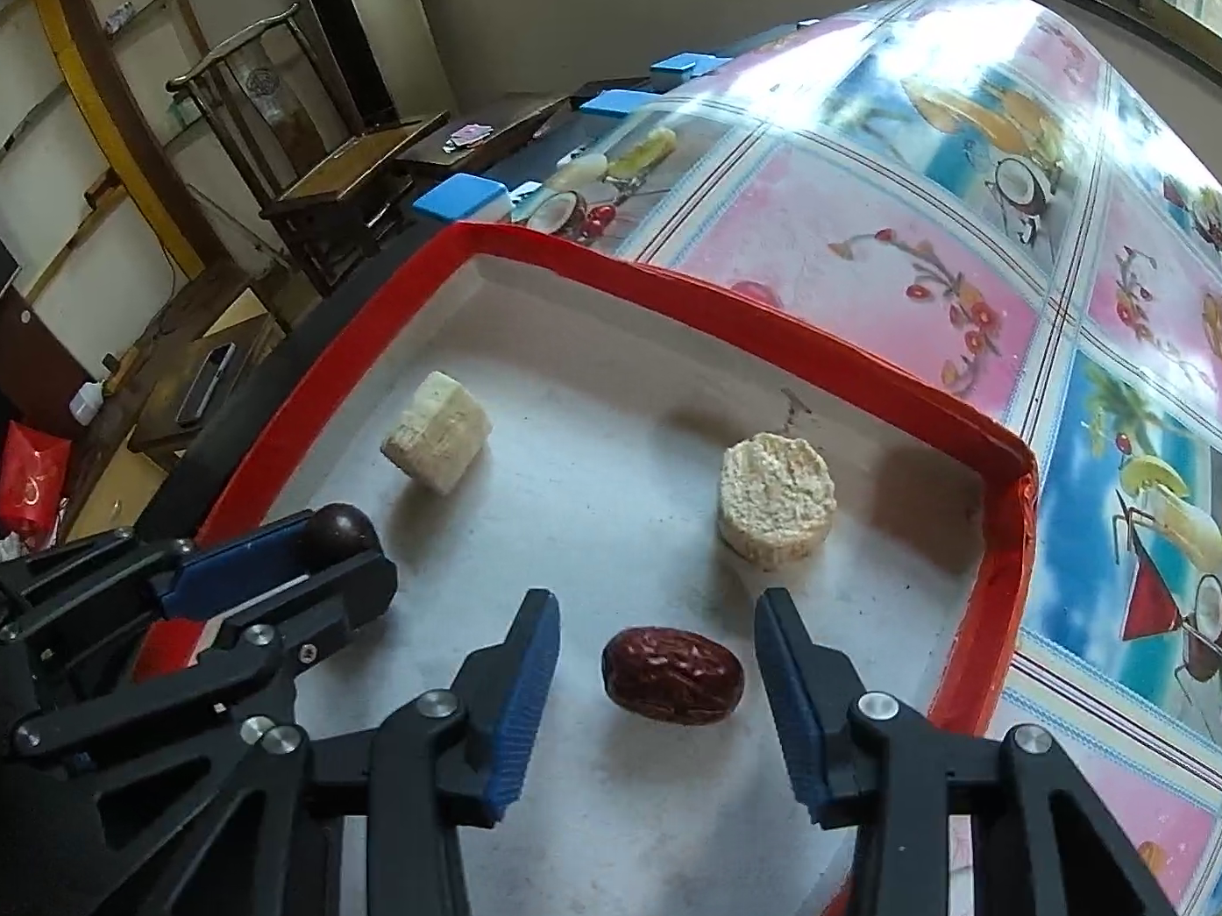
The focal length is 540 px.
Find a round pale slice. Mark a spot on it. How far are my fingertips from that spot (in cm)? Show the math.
Where the fingertips would meet: pixel (659, 617), depth: about 12.9 cm
Round pale slice: pixel (774, 482), depth: about 12.4 cm
Ahead = object depth - fingertip depth = 12.4 - 12.9 = -0.5 cm
Right of the fingertips: about 2.7 cm
Down from the fingertips: about -3.3 cm
Total distance = sqrt(ahead^2 + right^2 + down^2) = sqrt((-0.5)^2 + 2.7^2 + (-3.3)^2) = 4.3 cm
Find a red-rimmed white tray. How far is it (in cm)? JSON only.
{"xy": [657, 874], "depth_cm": 10.2}
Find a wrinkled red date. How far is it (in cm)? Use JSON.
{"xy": [657, 672], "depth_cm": 10.8}
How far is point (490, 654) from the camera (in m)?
0.092
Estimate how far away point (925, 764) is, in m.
0.061
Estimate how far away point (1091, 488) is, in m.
0.138
